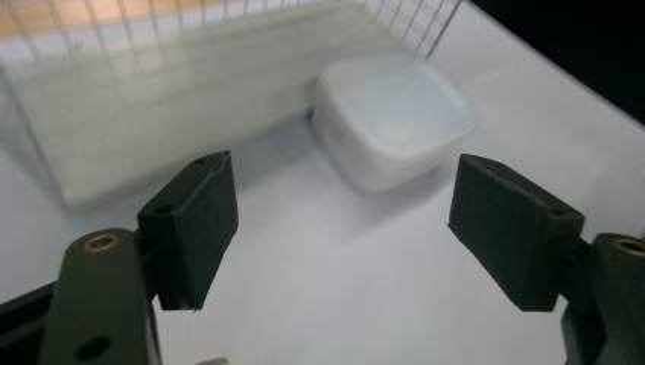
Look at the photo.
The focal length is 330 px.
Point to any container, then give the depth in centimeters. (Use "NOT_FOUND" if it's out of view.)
(396, 120), 26.0 centimeters

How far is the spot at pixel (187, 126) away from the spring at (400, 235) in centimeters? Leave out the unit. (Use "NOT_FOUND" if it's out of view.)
NOT_FOUND

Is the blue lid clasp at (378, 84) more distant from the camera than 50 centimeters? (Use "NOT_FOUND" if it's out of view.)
NOT_FOUND

